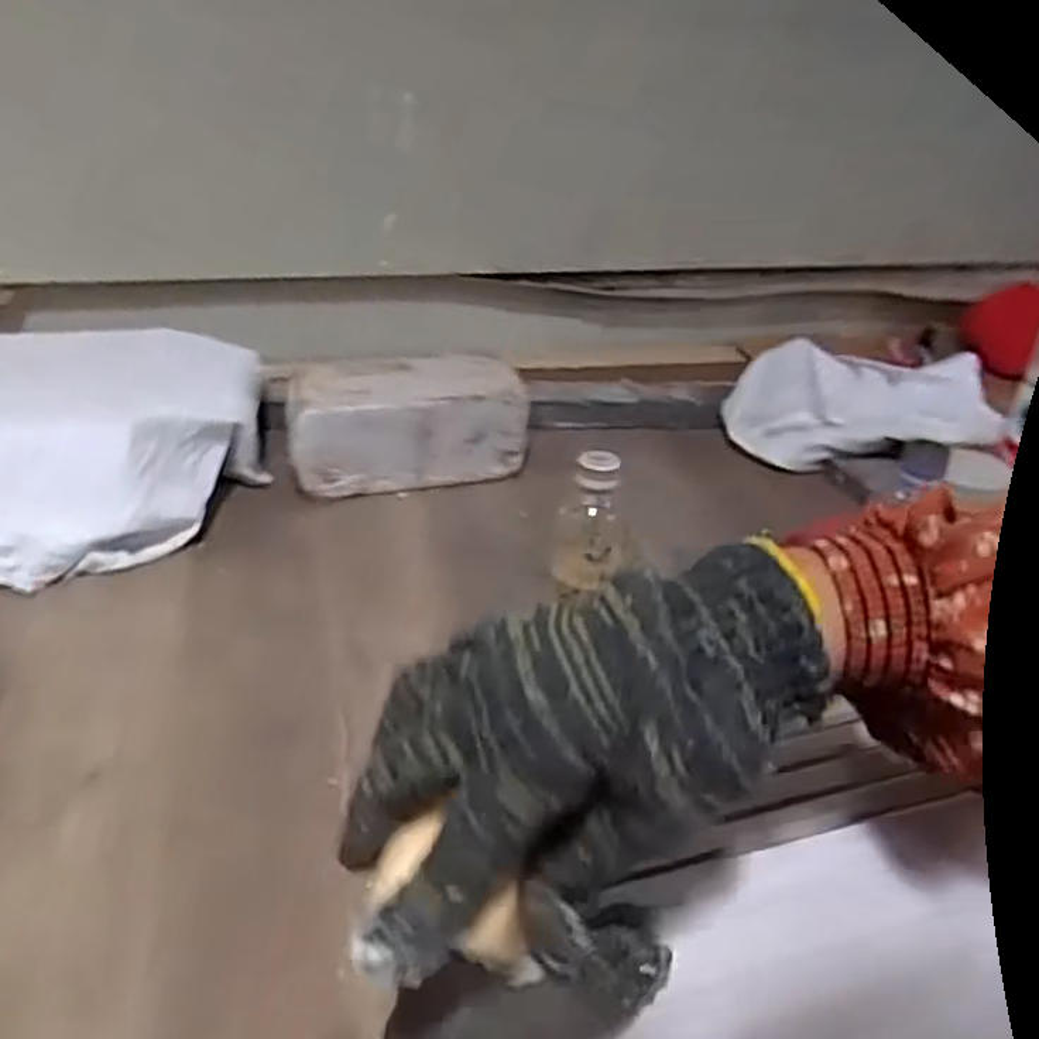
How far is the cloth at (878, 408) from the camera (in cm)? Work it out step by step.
Edges: (719, 415), (982, 377)
Physical size ≈ 29.0 cm
Size in pixels = √((982 − 719)² + (415 − 377)²) = 266 px
Focal length ≈ 940 px
Distance = focal length × physical size / size in pixels = 940 × 29.0 / 266 = 102.5 cm
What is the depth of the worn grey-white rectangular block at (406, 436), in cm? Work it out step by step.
Edges: (287, 434), (529, 414)
Physical size ≈ 25.2 cm
Size in pixels = √((529 − 287)² + (434 − 414)²) = 243 px
Distance = focal length × physical size / size in pixels = 940 × 25.2 / 243 = 97.5 cm
